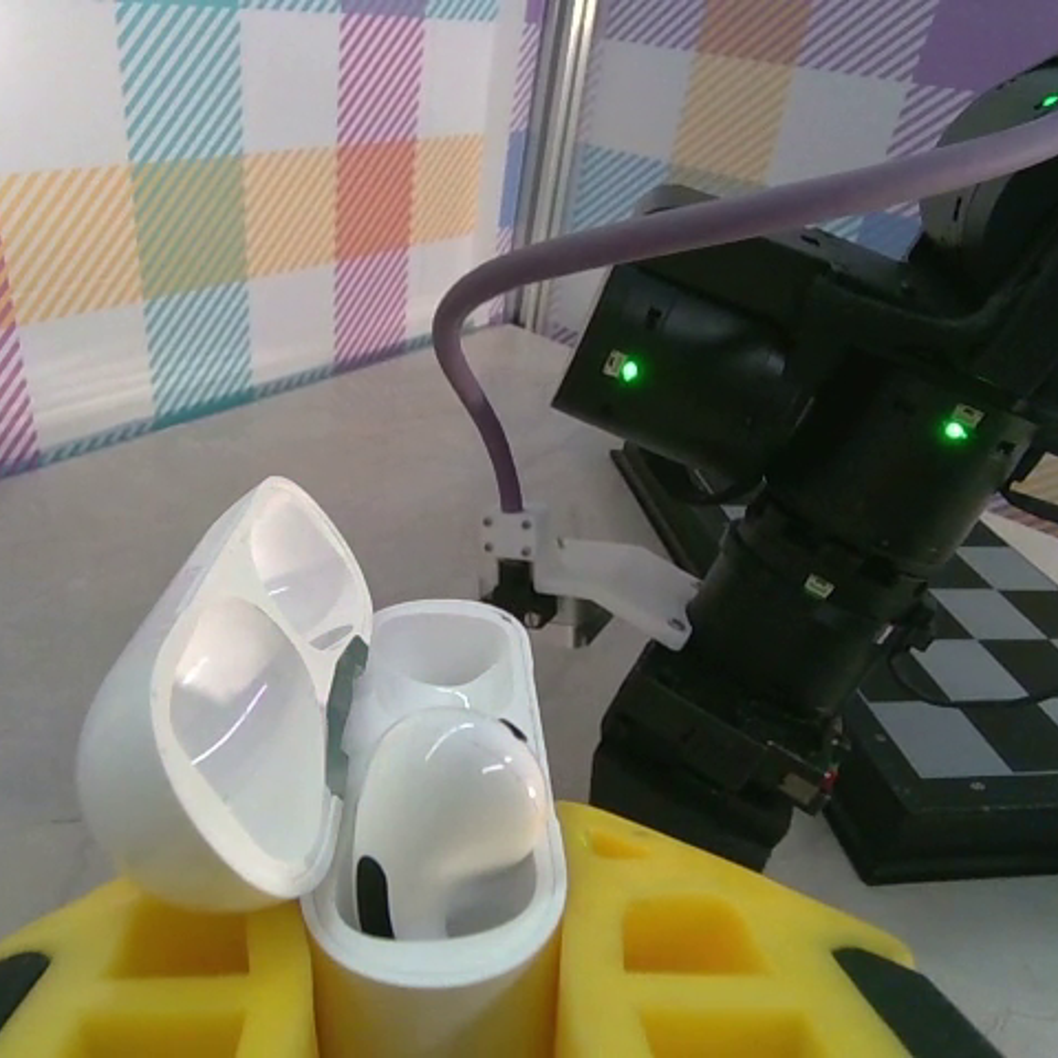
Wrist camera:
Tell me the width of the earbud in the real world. 0.6 in
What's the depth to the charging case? 2.9 in
